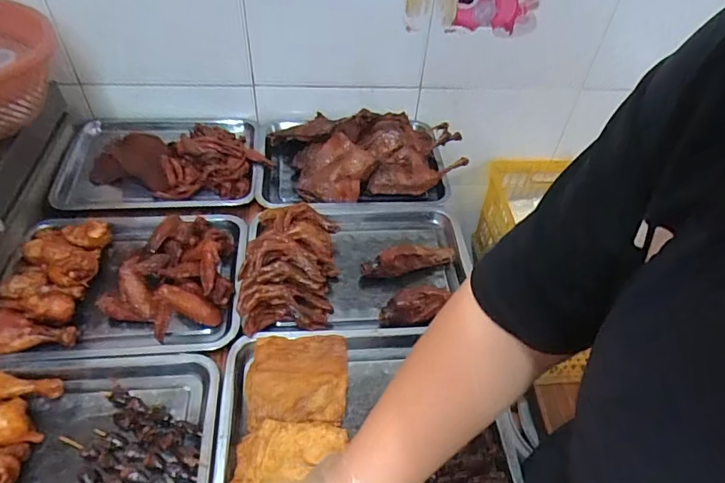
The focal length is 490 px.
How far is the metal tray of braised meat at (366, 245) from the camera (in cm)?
76.7
